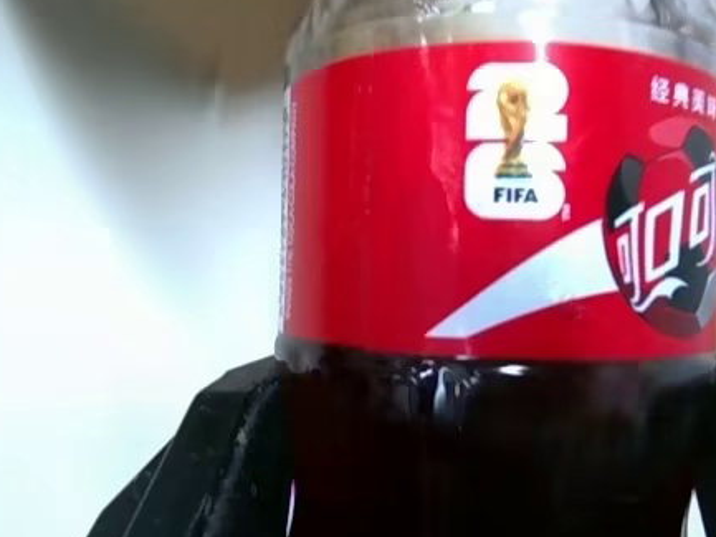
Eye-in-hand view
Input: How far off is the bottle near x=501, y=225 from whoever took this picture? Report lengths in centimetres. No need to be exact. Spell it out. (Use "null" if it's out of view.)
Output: Seven centimetres
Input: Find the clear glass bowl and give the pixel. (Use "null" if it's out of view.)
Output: null
